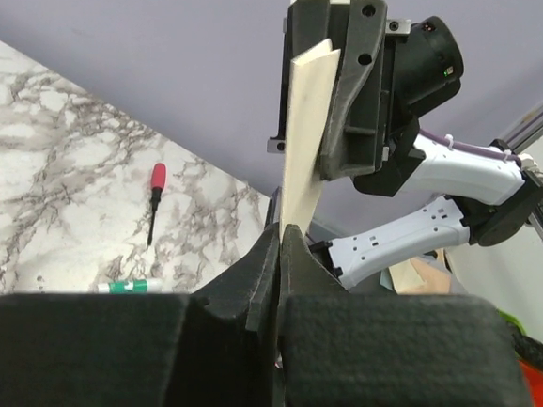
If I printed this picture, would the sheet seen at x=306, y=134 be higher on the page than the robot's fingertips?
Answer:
Yes.
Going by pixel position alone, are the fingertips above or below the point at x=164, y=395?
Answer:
Above.
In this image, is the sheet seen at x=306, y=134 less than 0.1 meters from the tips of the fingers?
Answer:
Yes.
